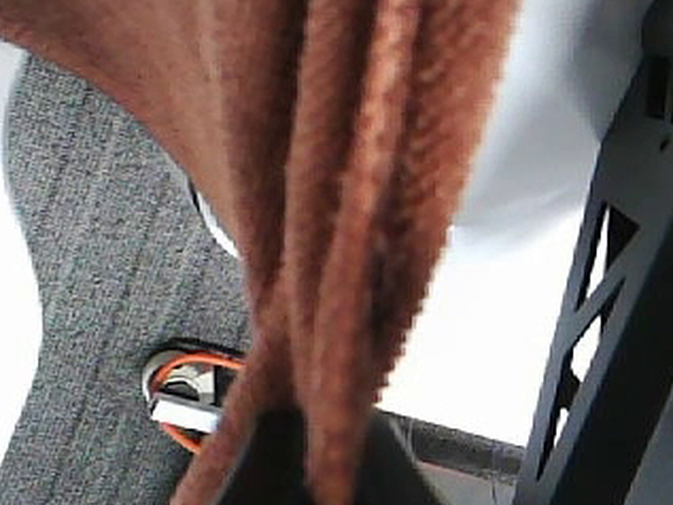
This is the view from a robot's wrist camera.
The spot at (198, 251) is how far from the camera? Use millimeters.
1044

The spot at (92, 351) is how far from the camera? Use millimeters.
1039

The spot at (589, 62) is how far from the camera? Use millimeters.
459

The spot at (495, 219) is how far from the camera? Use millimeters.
470

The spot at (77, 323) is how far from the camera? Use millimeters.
1024

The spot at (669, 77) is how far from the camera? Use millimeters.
417

